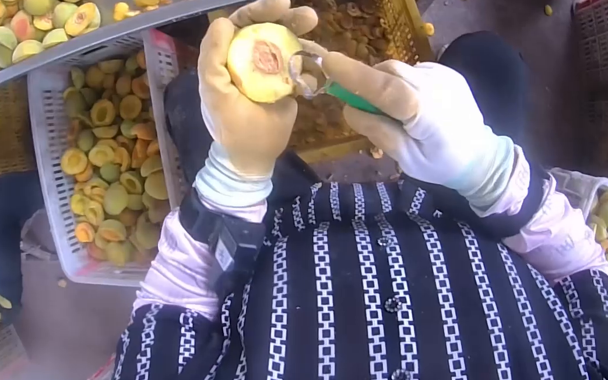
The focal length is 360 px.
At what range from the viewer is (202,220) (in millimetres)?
290

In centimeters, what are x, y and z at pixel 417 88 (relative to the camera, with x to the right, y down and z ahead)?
(7.7, -6.5, 22.2)

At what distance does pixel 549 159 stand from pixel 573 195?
181 millimetres

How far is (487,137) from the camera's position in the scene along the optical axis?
9.82 inches

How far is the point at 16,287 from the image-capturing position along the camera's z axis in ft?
2.50

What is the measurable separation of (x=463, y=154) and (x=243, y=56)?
0.561 feet

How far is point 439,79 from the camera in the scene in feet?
0.78

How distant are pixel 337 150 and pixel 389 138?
1.146ft

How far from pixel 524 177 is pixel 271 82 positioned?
0.21m

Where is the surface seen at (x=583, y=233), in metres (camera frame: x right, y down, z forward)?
(0.267, 0.048, 0.258)

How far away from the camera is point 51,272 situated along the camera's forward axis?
41.92 inches

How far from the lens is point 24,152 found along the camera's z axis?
93.8 centimetres

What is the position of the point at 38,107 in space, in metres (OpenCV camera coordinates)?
(-0.597, -0.178, 0.631)

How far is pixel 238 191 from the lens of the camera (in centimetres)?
28.8

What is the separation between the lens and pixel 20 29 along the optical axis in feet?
1.37

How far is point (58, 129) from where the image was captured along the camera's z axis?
28.98 inches
